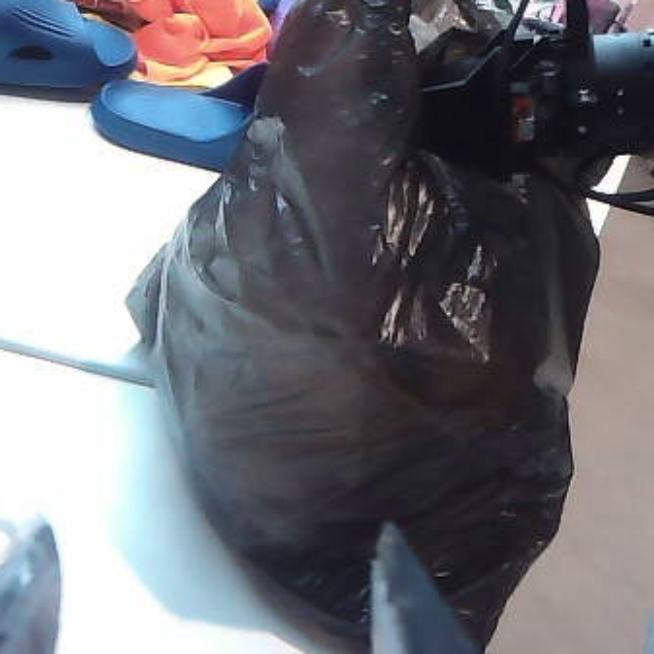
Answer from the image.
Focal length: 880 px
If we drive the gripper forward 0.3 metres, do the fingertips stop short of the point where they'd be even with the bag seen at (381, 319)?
no
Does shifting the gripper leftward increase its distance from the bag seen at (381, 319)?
yes
